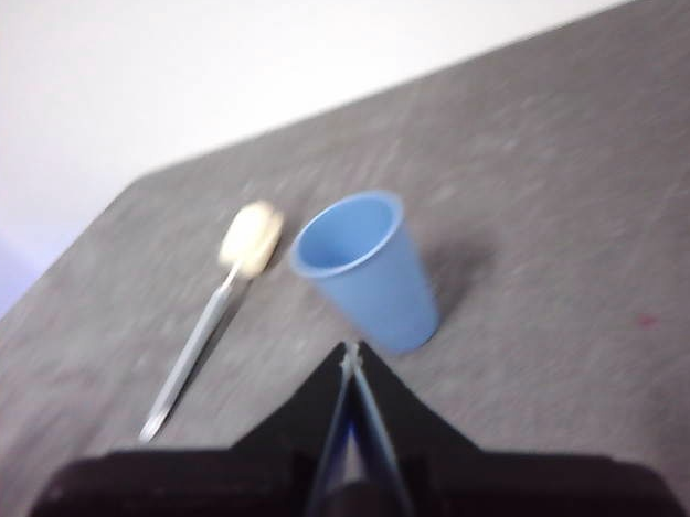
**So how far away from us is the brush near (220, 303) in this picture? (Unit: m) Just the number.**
0.545

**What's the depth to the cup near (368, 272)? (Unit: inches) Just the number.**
12.3

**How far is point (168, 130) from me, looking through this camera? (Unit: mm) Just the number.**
970

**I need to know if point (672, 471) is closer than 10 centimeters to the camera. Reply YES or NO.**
NO

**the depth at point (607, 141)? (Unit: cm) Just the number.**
44.4

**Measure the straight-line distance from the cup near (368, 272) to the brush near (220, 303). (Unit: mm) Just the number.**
280

